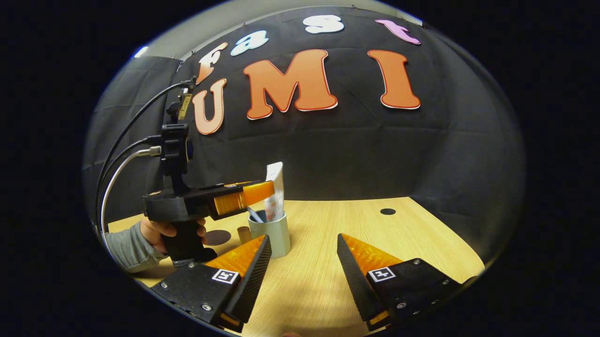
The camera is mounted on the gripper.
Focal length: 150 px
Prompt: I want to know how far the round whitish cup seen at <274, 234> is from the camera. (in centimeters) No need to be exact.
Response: 22 centimeters.

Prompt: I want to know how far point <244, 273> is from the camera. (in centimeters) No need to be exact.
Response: 7 centimeters.

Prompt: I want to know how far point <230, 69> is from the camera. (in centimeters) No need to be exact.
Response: 42 centimeters.

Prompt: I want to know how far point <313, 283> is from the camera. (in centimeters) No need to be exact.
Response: 16 centimeters.

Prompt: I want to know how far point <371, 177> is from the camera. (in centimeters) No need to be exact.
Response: 46 centimeters.

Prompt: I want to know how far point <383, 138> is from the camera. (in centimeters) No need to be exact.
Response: 40 centimeters.

